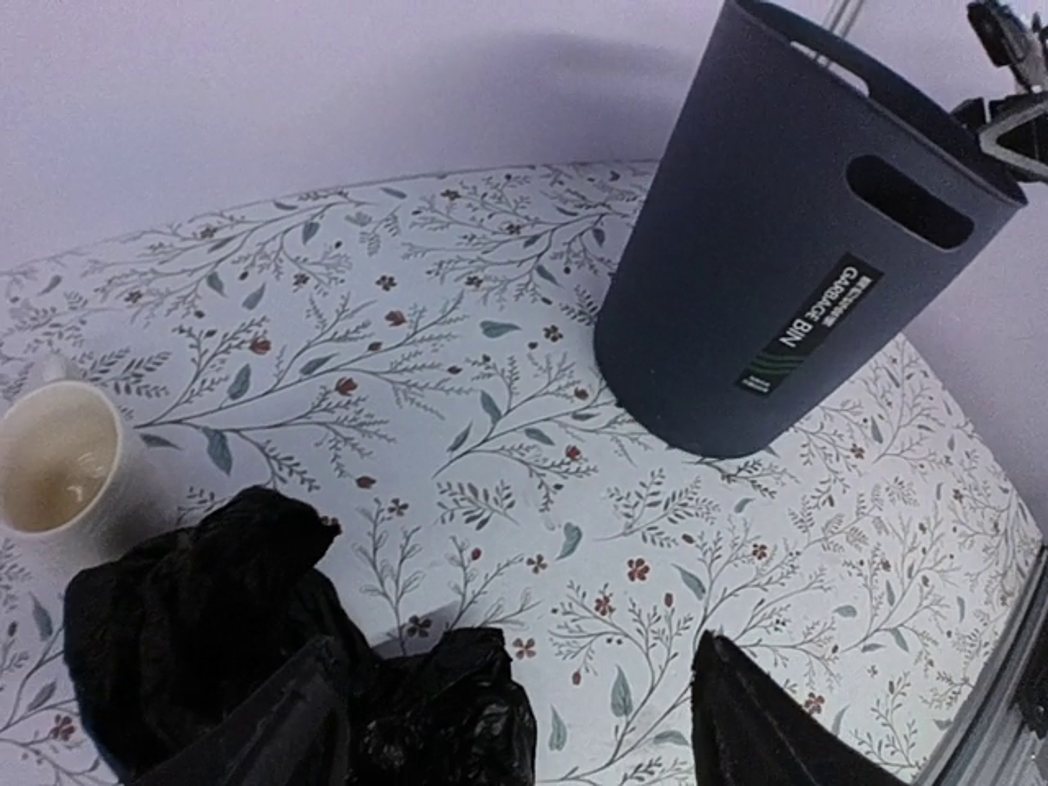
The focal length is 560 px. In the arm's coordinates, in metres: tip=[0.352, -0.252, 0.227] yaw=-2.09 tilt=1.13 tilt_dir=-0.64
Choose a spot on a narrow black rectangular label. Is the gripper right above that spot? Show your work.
Narrow black rectangular label: at (849, 282)
Where the gripper would land: (424, 724)
Error right in the image ≈ 0.178 m
Error up in the image ≈ 0.179 m
Image right, in the arm's axes = (cos(yaw), sin(yaw)) = (cos(-2.09), sin(-2.09)) = (-0.496, -0.868)
Image up, in the arm's axes = (-sin(yaw), cos(yaw)) = (0.868, -0.496)
Move = error right * image right + error up * image up = 0.178 * (-0.496, -0.868) + 0.179 * (0.868, -0.496) = (0.067, -0.243) m
Goal = tip + move = (0.352, -0.252) + (0.067, -0.243) = (0.419, -0.495) m
Length of the move = sqrt(0.067^2 + (-0.243)^2) = 0.252 m
Lined up (within 0.02 m)? 0.252 >= 0.02, so no
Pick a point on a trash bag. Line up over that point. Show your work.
Trash bag: at (216, 654)
Where the gripper would land: (424, 724)
Error right in the image ≈ -0.086 m
Error up in the image ≈ 0.010 m
Image right, in the arm's axes = (cos(yaw), sin(yaw)) = (cos(-2.09), sin(-2.09)) = (-0.496, -0.868)
Image up, in the arm's axes = (-sin(yaw), cos(yaw)) = (0.868, -0.496)
Move = error right * image right + error up * image up = -0.086 * (-0.496, -0.868) + 0.010 * (0.868, -0.496) = (0.051, 0.070) m
Goal = tip + move = (0.352, -0.252) + (0.051, 0.070) = (0.403, -0.182) m
Length of the move = sqrt(0.051^2 + 0.070^2) = 0.087 m
Already lined up (within 0.02 m)? 0.087 >= 0.02, so no
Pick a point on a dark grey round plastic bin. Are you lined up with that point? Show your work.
Dark grey round plastic bin: at (821, 203)
Where the gripper would land: (424, 724)
Error right in the image ≈ 0.144 m
Error up in the image ≈ 0.193 m
Image right, in the arm's axes = (cos(yaw), sin(yaw)) = (cos(-2.09), sin(-2.09)) = (-0.496, -0.868)
Image up, in the arm's axes = (-sin(yaw), cos(yaw)) = (0.868, -0.496)
Move = error right * image right + error up * image up = 0.144 * (-0.496, -0.868) + 0.193 * (0.868, -0.496) = (0.096, -0.221) m
Goal = tip + move = (0.352, -0.252) + (0.096, -0.221) = (0.448, -0.473) m
Length of the move = sqrt(0.096^2 + (-0.221)^2) = 0.241 m
Lined up (within 0.02 m)? 0.241 >= 0.02, so no
